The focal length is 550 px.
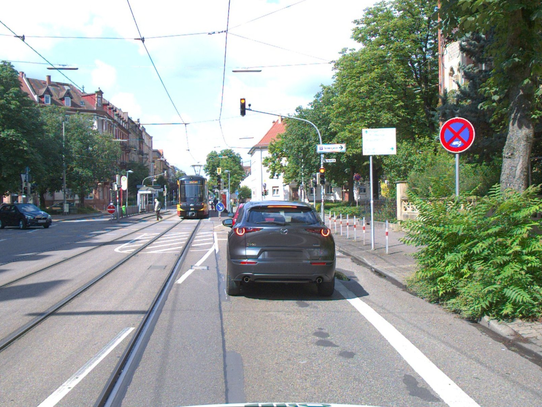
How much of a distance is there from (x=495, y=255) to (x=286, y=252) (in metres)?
3.01

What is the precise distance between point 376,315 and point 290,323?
4.83 ft

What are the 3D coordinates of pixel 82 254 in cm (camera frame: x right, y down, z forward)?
(-568, 145, 1634)

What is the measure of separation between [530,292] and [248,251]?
394 cm

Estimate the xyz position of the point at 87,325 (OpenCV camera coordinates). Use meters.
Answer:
(-2.28, 1.44, 6.78)

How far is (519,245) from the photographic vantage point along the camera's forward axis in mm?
7388

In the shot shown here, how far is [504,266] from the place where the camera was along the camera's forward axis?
25.1 feet

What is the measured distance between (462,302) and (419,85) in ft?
98.3

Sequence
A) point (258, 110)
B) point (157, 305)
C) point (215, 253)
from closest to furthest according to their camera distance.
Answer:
point (157, 305) → point (215, 253) → point (258, 110)

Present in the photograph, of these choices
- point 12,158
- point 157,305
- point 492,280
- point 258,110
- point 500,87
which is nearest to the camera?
point 492,280

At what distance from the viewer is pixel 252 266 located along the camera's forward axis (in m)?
8.39

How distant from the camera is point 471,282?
8.14 meters

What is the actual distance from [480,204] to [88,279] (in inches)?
289

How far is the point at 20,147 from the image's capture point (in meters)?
46.5

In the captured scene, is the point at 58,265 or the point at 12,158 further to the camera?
the point at 12,158

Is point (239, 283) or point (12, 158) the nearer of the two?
point (239, 283)

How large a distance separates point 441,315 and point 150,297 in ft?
14.6

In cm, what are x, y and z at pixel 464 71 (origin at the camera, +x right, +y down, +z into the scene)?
(542, -351, 1541)

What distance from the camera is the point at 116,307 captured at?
311 inches

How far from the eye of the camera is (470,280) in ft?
27.1

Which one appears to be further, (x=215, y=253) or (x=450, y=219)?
(x=215, y=253)

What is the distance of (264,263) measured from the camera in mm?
8345

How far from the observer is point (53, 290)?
951 cm
